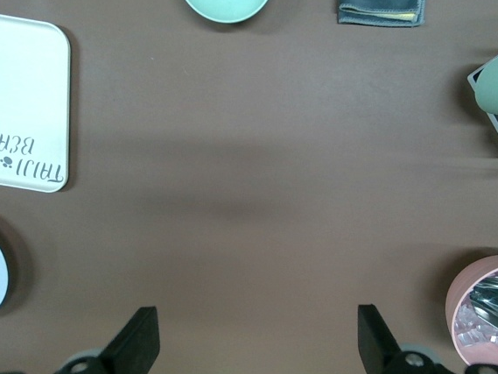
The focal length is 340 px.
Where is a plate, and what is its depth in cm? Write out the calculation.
Location: (35, 53)
Edges: (34, 20), (34, 190)
Size in the image = 190 − 20 = 170 px
Actual size ≈ 26.7 cm
Depth = focal length × actual size ÷ size in the image = 340 × 26.7 ÷ 170 = 53.4 cm
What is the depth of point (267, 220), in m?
0.565
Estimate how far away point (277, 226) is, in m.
0.566
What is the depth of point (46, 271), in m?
0.604
